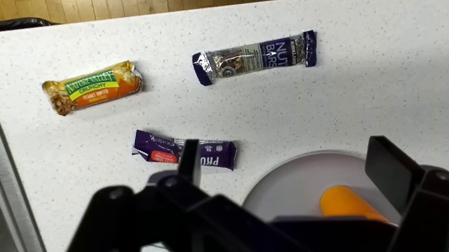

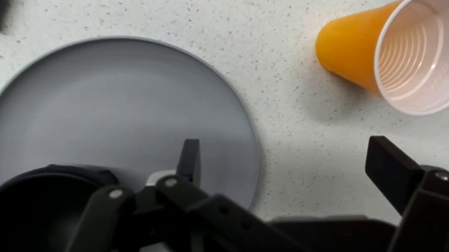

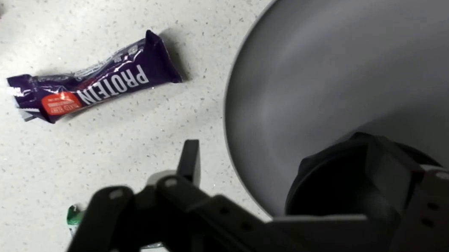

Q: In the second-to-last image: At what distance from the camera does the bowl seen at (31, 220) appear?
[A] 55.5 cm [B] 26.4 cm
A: B
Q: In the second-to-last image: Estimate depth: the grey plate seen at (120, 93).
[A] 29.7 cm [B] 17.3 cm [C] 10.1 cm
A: A
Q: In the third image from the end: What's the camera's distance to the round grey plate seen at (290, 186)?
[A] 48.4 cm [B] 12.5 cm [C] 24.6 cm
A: A
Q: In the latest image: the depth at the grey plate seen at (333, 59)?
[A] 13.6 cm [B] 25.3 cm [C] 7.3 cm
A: B
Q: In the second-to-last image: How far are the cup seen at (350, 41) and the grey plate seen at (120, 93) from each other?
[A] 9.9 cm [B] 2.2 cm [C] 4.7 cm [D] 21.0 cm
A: D
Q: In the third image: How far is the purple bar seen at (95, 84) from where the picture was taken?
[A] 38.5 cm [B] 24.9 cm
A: B
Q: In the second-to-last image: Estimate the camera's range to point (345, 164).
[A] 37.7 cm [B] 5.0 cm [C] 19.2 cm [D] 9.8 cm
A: A
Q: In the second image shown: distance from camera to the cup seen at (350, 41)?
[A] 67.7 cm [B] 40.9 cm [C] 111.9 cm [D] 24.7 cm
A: D
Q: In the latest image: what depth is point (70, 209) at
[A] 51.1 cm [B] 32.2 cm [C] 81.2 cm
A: B
